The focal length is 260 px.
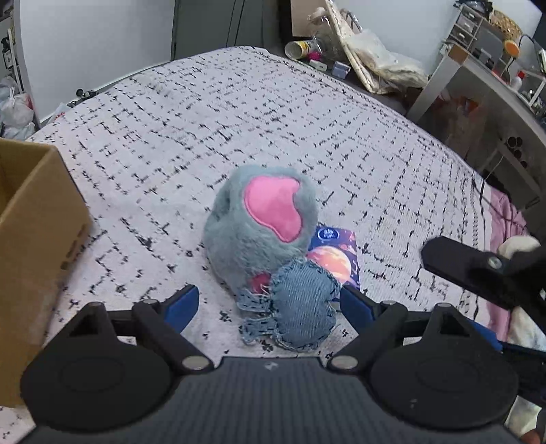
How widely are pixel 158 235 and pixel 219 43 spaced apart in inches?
52.64

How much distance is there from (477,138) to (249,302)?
2.983 feet

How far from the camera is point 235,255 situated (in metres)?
0.15

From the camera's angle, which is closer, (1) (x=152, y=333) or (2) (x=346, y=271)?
(1) (x=152, y=333)

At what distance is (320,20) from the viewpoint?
60.3cm

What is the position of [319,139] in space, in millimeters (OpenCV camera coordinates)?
(68, -123, 335)

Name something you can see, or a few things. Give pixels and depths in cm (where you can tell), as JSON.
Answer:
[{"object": "grey-and-pink plush toy", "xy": [263, 225], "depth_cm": 15.4}, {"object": "cardboard box", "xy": [32, 232]}, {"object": "bedspread", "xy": [239, 113], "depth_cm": 33.9}, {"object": "denim pouch", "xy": [302, 316], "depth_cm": 15.6}]

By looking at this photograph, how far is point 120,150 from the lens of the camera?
26.4 centimetres

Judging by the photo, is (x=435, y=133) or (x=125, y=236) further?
(x=435, y=133)

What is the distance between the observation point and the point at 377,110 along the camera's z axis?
44.2cm

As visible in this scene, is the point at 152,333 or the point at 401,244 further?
the point at 401,244

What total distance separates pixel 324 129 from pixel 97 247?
1.105 feet

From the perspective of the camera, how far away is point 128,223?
0.21m

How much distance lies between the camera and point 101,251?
19.5 centimetres

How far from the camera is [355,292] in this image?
12.1 cm

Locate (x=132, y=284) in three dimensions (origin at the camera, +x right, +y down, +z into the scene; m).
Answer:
(-0.114, 0.047, 0.184)

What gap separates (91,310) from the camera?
0.251ft

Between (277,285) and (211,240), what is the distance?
0.183 ft
